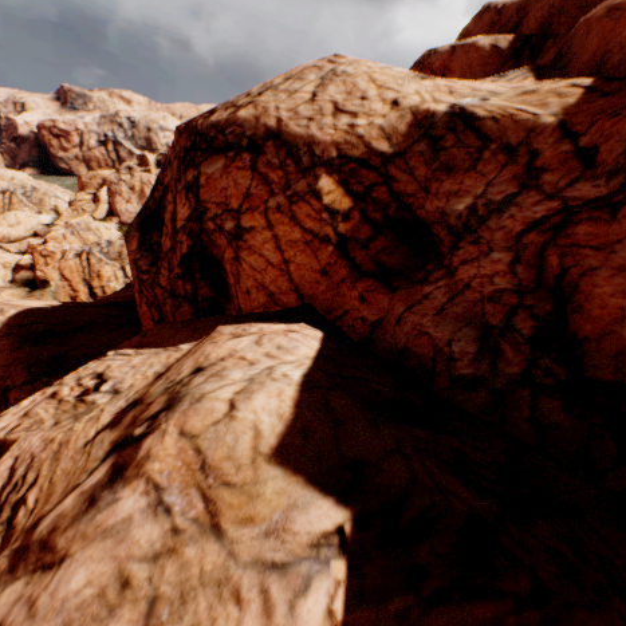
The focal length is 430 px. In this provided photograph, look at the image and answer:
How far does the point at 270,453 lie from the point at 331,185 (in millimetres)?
6307

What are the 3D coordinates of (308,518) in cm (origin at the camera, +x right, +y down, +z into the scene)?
(-3, 228, 467)

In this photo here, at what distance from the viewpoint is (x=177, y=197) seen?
12.5 meters

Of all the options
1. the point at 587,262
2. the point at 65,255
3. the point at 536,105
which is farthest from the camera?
the point at 65,255

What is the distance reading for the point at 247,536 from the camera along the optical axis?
4.71 meters

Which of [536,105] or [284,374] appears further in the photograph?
[536,105]

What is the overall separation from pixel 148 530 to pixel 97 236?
54702 millimetres

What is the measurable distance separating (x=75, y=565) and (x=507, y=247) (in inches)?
318

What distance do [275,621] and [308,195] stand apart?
804 centimetres

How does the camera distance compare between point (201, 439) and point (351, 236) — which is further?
point (351, 236)

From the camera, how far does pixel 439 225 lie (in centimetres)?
906

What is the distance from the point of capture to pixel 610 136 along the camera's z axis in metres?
7.21

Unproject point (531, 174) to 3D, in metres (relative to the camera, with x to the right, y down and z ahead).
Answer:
(4.25, -2.66, 8.02)

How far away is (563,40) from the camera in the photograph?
15.3 m

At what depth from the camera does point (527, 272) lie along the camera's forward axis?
25.1 feet

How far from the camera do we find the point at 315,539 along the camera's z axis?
447cm

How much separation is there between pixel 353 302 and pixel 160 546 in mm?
6210

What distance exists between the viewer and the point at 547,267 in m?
7.31

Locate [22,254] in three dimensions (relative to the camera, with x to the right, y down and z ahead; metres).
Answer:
(-31.97, -6.38, 52.24)

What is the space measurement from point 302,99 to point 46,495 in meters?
9.82

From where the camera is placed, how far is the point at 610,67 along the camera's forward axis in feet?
32.4

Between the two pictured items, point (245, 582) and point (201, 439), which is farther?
point (201, 439)

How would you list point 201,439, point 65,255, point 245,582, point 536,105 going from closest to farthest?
1. point 245,582
2. point 201,439
3. point 536,105
4. point 65,255
